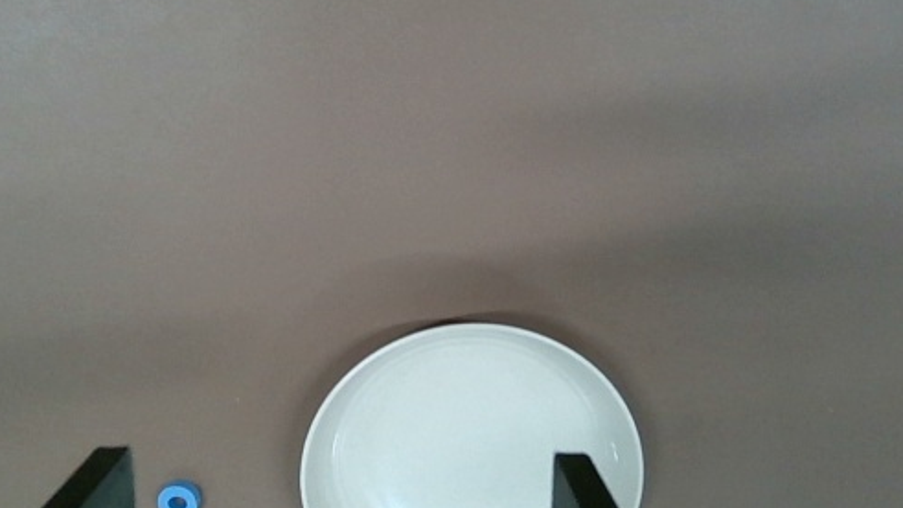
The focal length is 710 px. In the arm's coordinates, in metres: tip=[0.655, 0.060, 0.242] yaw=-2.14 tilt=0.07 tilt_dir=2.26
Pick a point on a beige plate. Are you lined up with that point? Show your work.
Beige plate: pixel (471, 475)
Where the gripper would land: (382, 234)
Offset right in the picture ≈ 0.052 m
Offset up in the picture ≈ -0.150 m
Picture right, in the arm's axes = (cos(yaw), sin(yaw)) = (cos(-2.14), sin(-2.14)) = (-0.539, -0.842)
Picture up, in the arm's axes = (-sin(yaw), cos(yaw)) = (0.842, -0.539)
Move = offset right × picture right + offset up × picture up = 0.052 × (-0.539, -0.842) + (-0.150) × (0.842, -0.539) = (-0.154, 0.037) m
New position = tip + move = (0.655, 0.060) + (-0.154, 0.037) = (0.501, 0.097) m
Length of the move = √((-0.154)² + 0.037²) = 0.158 m
Lined up (within 0.02 m)? 0.158 ≥ 0.02, so no
